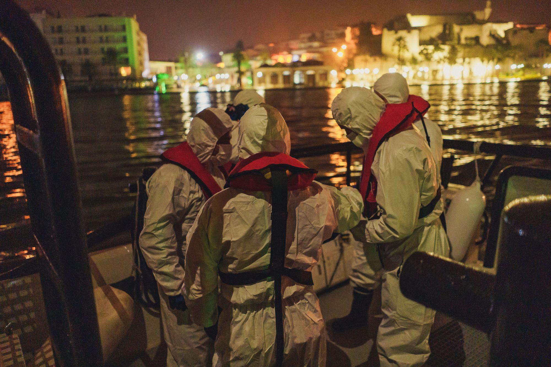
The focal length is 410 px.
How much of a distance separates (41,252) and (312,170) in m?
1.11

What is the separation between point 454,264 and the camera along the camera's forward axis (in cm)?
69

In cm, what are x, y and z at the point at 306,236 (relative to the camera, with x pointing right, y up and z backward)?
(15, -25, -196)

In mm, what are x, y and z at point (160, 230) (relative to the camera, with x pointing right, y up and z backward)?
(-668, -273, -2383)

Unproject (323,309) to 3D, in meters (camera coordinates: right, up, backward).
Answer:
(0.43, -1.15, -3.73)

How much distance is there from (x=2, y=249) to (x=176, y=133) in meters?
15.8

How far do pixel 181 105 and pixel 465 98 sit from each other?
99.5 ft

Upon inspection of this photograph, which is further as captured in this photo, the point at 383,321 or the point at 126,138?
the point at 126,138

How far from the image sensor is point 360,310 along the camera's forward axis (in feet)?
11.4

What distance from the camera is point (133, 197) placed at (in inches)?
431

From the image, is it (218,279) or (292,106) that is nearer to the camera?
(218,279)

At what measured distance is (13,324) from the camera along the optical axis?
235 cm

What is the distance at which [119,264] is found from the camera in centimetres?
317

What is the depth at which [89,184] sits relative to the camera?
12273 mm

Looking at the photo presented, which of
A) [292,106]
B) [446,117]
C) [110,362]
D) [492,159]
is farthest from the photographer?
[292,106]

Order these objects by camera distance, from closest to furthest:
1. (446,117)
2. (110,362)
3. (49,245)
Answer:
(49,245) → (110,362) → (446,117)

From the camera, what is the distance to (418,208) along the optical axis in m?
2.51

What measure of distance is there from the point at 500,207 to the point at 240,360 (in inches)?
99.9

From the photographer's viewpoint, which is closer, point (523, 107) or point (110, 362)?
point (110, 362)

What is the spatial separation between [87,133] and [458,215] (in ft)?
76.0

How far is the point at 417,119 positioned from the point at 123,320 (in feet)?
9.61

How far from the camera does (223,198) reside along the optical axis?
1850 millimetres

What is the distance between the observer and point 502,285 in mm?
600
